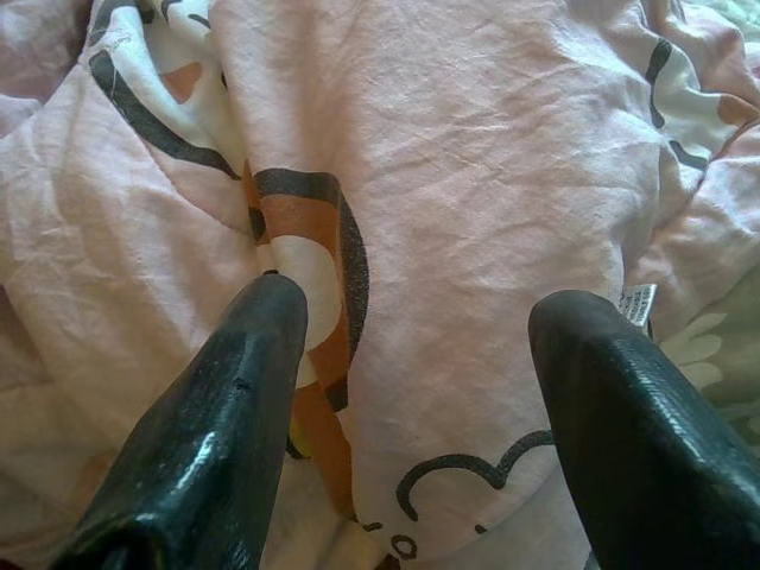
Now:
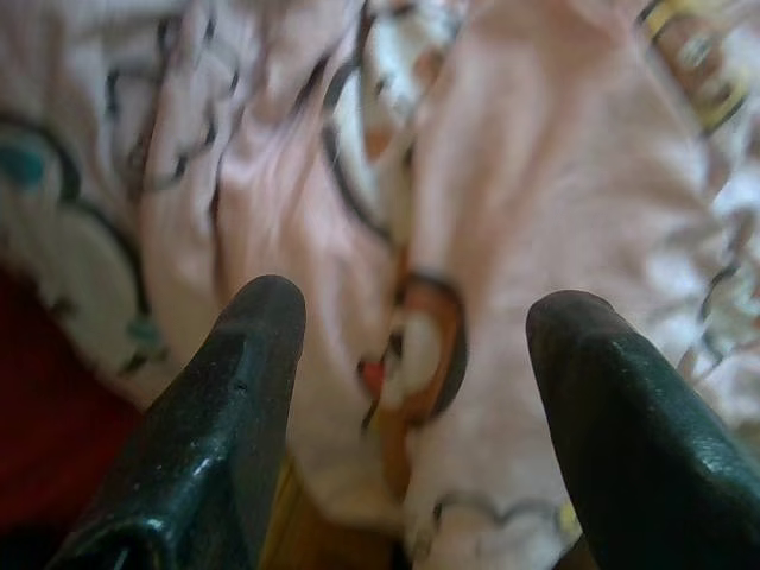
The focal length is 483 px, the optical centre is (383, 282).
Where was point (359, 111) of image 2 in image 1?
[141, 36]
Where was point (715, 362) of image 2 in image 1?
[703, 173]
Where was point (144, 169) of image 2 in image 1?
out of view
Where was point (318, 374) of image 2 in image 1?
hidden
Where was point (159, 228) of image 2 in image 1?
out of view
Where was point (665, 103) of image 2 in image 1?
out of view
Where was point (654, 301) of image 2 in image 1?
[593, 87]
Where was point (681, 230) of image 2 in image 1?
out of view
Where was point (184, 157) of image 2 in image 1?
out of view
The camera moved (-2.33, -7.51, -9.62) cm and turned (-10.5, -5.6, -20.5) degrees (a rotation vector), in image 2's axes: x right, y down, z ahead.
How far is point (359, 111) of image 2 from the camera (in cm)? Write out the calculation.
Same point in image 1: (141, 36)
Lens distortion: small
Without the rotation = (141, 36) rotated by (10.5, 5.6, 20.5) degrees = (294, -147)
Parallax in y = -147 - 111 = -258 px
Pixels from centre = -147 - 282 = -429 px
Depth = (focal length × move down - pixels from centre × move ahead) / parallax = (483 × (-7.51) - (-429) × (-9.62)) / (-258) = (-3627.33 - 4126.98) / (-258) = -7754.31 / (-258) = 30.1 cm
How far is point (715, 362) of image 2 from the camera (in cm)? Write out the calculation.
Same point in image 1: (703, 173)
Lens distortion: small
Without the rotation = (703, 173) rotated by (10.5, 5.6, 20.5) degrees = (827, 210)
Parallax in y = 210 - 362 = -152 px
Pixels from centre = 210 - 282 = -72 px
Depth = (focal length × move down - pixels from centre × move ahead) / parallax = (483 × (-7.51) - (-72) × (-9.62)) / (-152) = (-3627.33 - 692.64) / (-152) = -4319.97 / (-152) = 28.4 cm
